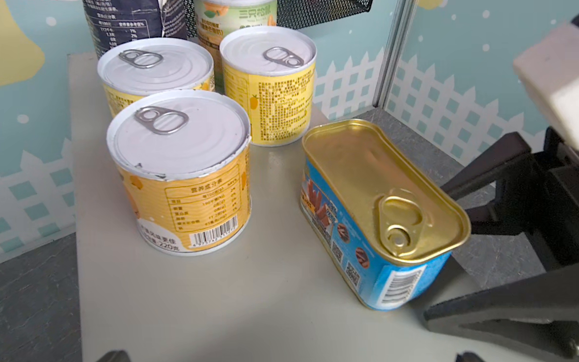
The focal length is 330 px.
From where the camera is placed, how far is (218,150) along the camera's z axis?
6.77 inches

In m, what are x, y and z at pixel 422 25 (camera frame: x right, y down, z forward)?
(0.344, -0.374, 0.846)

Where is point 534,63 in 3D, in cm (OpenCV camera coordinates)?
(8.8, -4.0, 11.8)

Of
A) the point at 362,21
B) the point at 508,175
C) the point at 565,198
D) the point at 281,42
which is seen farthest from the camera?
the point at 362,21

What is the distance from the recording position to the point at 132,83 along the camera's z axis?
0.691 ft

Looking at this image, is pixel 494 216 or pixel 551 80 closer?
pixel 551 80

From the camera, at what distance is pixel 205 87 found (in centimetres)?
22.4

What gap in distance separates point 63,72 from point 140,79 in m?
0.398

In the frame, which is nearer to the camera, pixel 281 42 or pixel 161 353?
pixel 161 353

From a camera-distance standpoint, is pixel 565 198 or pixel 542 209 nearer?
pixel 565 198

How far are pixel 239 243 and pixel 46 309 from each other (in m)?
0.497

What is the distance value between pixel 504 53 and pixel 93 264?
2.749 ft

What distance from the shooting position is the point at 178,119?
0.187 m

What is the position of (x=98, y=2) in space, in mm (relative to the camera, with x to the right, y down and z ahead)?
(-133, -115, 228)

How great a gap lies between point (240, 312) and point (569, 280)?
0.149 meters

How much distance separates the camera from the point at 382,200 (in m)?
0.166

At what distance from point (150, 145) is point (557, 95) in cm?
17.2

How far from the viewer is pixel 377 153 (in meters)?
0.196

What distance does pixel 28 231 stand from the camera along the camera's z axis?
610 mm

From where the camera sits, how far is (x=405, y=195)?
0.556ft

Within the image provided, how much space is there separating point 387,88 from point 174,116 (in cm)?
91.4

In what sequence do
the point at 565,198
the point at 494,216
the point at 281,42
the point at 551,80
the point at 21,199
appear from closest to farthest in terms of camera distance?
the point at 551,80 → the point at 565,198 → the point at 494,216 → the point at 281,42 → the point at 21,199

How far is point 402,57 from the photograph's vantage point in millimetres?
926
